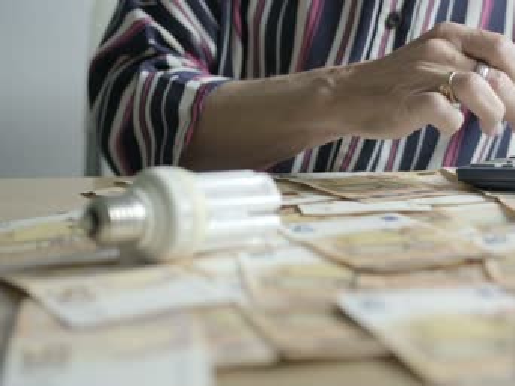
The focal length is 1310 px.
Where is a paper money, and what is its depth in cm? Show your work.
Pixel: (121, 293)
Endpoints: (12, 284), (235, 296)
Apparent span = sqrt((235 - 12)**2 + (296 - 284)**2) = 223 px
Actual span ~ 11.8 cm
Depth = focal length * actual span / apparent span = 1310 * 11.8 / 223 = 69.3 cm
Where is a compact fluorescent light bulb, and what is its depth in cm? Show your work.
Pixel: (185, 213)
Endpoints: (82, 223), (280, 202)
Apparent span = sqrt((280 - 82)**2 + (223 - 202)**2) = 199 px
Actual span ~ 11.3 cm
Depth = focal length * actual span / apparent span = 1310 * 11.3 / 199 = 74.4 cm
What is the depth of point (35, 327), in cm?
65.5
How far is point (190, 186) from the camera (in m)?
0.747
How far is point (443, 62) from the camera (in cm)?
108.7
